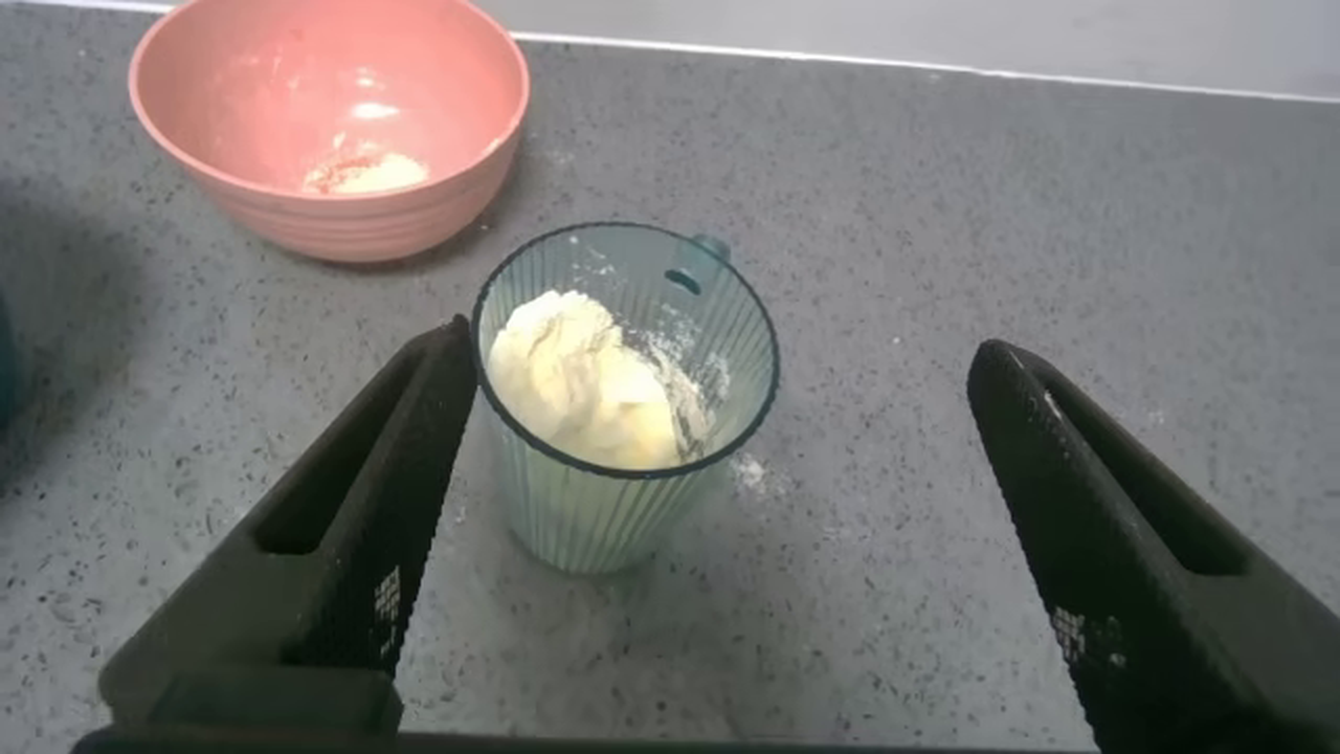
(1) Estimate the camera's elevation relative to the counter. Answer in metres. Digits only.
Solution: 0.256
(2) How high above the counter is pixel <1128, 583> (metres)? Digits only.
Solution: 0.189
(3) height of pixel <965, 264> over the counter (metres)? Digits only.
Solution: 0.000
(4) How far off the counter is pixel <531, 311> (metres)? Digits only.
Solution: 0.085
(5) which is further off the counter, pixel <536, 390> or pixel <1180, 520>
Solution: pixel <1180, 520>
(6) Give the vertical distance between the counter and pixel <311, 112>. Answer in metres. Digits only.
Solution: 0.022
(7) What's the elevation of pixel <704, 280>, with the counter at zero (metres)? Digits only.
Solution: 0.096
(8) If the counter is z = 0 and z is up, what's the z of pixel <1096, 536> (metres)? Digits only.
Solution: 0.186
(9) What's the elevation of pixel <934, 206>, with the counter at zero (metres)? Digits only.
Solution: 0.000
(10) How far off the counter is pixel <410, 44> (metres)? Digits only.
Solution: 0.050
